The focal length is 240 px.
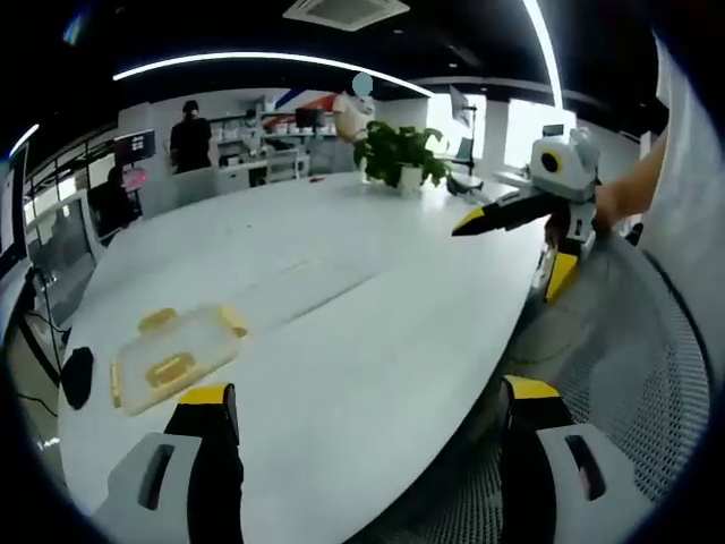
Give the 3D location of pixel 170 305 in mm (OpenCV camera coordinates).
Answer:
(-309, 50, 278)

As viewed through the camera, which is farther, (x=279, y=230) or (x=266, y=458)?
(x=279, y=230)

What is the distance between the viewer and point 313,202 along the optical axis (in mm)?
754

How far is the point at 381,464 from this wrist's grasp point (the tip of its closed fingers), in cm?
9.4

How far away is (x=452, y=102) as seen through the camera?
1.682m

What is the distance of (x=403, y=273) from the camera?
377 millimetres

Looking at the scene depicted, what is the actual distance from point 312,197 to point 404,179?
33.5cm

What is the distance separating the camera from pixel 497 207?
247 millimetres

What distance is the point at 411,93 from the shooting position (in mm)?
4971

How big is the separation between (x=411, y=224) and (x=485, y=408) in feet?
1.550

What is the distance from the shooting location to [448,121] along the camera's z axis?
15.415 ft

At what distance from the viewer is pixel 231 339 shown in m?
0.239

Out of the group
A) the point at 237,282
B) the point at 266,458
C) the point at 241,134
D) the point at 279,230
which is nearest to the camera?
the point at 266,458

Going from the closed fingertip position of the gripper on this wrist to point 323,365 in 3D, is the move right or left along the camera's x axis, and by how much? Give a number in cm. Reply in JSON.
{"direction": "left", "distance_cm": 4.2}

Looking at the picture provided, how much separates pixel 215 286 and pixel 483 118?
241.36 inches

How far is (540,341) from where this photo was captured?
0.243m

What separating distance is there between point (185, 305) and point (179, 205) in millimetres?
888

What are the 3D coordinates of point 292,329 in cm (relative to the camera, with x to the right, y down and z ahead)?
(-8.7, 6.4, 26.4)

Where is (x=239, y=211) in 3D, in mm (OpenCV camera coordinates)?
(-427, -206, 698)

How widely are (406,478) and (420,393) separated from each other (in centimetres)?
8.3

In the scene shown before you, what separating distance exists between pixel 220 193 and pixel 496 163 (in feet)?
18.012

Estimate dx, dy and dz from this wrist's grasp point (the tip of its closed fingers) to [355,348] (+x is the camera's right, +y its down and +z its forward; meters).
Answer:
(-0.012, 0.028, 0.120)

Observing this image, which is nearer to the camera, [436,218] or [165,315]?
[165,315]

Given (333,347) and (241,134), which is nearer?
(333,347)

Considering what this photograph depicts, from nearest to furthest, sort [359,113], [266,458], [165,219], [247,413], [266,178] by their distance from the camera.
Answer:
1. [266,458]
2. [247,413]
3. [165,219]
4. [359,113]
5. [266,178]

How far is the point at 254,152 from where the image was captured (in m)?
3.792

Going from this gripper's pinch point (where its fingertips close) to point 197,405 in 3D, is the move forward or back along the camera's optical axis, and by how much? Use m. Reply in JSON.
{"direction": "back", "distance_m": 0.058}
